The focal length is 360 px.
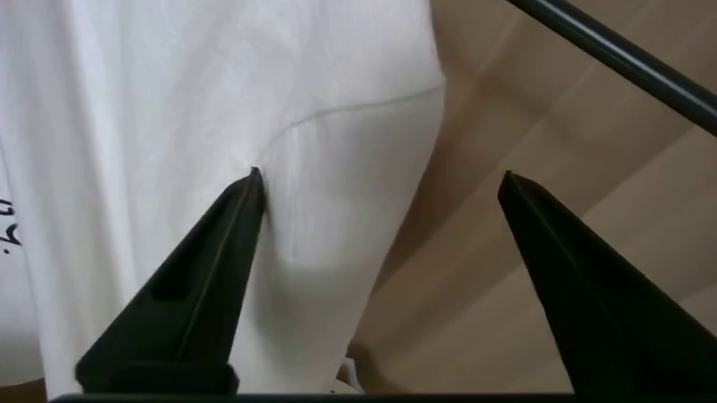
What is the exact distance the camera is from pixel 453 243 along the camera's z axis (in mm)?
744

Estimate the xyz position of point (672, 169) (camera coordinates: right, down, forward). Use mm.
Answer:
(424, -45, 474)

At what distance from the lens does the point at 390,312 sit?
38.51 inches

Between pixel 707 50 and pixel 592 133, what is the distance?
143mm

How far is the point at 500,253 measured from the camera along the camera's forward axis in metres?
0.69

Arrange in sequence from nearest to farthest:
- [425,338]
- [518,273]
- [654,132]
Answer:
1. [654,132]
2. [518,273]
3. [425,338]

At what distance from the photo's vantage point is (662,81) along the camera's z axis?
236 millimetres

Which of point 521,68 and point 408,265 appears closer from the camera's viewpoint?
point 521,68

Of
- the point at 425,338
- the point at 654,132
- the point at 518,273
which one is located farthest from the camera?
the point at 425,338

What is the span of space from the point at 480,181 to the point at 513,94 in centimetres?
16.3

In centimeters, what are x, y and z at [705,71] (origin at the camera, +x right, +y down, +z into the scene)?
(40.9, -15.4, 41.4)

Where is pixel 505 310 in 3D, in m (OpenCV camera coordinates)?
(0.316, 0.226, 0.753)

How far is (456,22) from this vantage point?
1.753 ft

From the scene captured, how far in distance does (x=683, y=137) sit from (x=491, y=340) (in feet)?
1.81

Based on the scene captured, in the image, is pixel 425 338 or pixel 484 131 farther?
pixel 425 338

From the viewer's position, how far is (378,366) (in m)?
1.15

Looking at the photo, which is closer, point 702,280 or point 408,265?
point 702,280

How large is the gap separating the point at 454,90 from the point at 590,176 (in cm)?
24.5

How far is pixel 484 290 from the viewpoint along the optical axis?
0.76 meters

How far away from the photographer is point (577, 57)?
473 mm

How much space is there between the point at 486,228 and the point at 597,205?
18.9 centimetres

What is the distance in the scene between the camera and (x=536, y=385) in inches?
31.97

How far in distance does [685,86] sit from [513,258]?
490 millimetres
